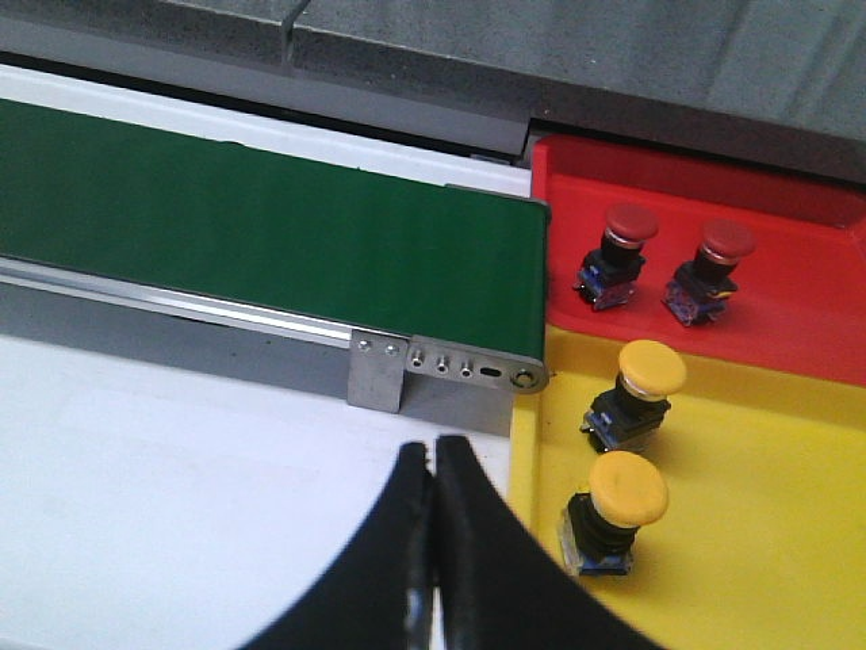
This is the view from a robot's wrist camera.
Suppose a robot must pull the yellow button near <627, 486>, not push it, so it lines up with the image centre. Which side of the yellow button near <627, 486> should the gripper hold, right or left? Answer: Left.
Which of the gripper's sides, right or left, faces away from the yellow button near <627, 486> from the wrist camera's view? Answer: Left.
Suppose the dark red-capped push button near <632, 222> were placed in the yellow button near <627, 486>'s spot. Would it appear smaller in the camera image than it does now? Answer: No.
